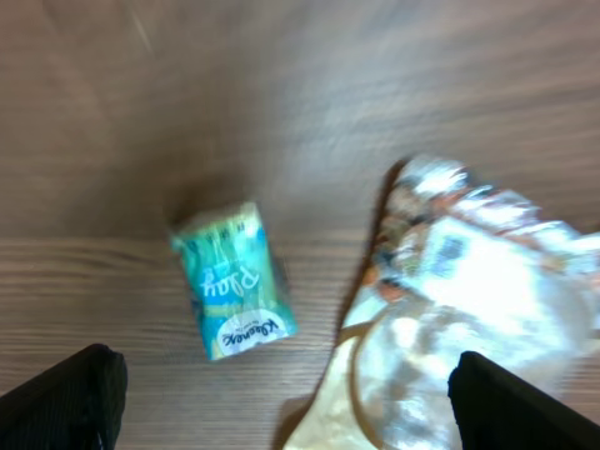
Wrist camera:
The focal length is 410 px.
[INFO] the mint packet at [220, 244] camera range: 0.197m.
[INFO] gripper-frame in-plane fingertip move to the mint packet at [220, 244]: Left 0.030m; down 0.022m.
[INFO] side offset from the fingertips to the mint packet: Left 0.030m.
